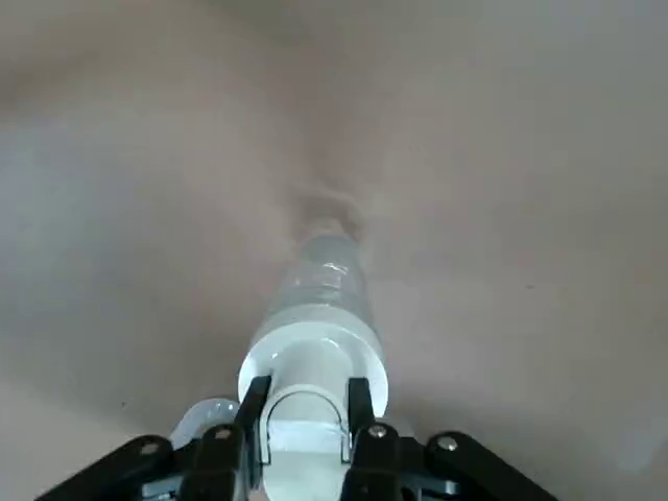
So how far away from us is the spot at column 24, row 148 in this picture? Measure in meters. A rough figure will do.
0.38 m.
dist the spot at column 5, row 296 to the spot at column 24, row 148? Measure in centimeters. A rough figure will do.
Around 16 cm.
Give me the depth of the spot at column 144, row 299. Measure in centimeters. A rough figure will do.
41 cm, roughly.
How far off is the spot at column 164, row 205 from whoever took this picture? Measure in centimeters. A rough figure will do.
Roughly 39 cm from the viewpoint.
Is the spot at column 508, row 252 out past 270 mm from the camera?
yes
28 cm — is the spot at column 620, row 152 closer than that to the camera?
no
